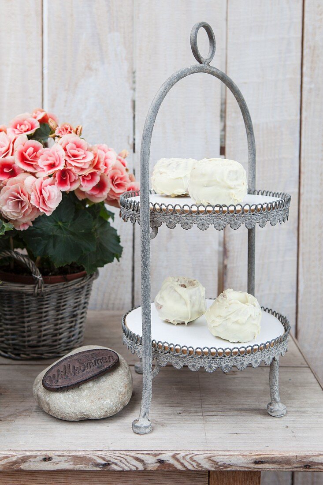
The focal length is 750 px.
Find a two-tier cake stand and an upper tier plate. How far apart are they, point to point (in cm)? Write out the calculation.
Two-tier cake stand: at (205, 217), depth: about 83.5 cm
Upper tier plate: at (208, 214), depth: about 83.5 cm
Offset across the image: about 0.5 cm
Depth offset = 83.5 - 83.5 = 0.0 cm
Straight-line distance = sqrt(offset across the image^2 + depth offset^2) = sqrt(0.5^2 + 0.0^2) = 0.5 cm
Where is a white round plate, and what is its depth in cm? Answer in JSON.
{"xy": [199, 330], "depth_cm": 93.6}
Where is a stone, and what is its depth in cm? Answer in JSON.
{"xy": [87, 393], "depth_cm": 89.8}
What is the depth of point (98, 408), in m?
0.90
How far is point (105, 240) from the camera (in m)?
1.06
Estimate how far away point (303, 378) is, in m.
1.02
